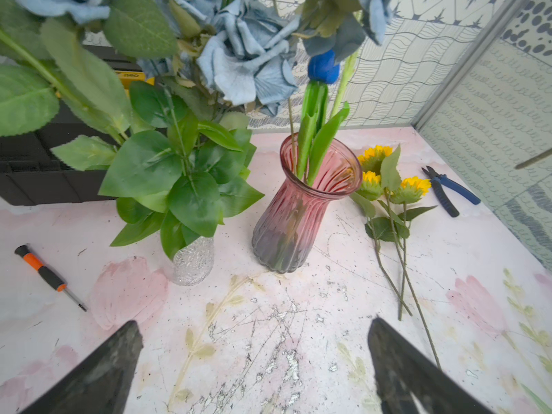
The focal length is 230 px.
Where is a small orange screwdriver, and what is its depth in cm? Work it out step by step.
Location: (48, 275)
Edge pixels: (18, 247), (86, 310)
Size in pixels = sqrt((86 - 18)^2 + (310 - 247)^2) = 93 px
True size ≈ 14.2 cm
Depth = focal length * true size / size in pixels = 230 * 14.2 / 93 = 35.1 cm
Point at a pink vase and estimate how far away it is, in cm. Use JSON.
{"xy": [287, 225], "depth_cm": 32.2}
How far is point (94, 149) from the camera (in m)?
0.163
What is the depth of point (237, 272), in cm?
39.9
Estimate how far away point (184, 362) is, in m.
0.316
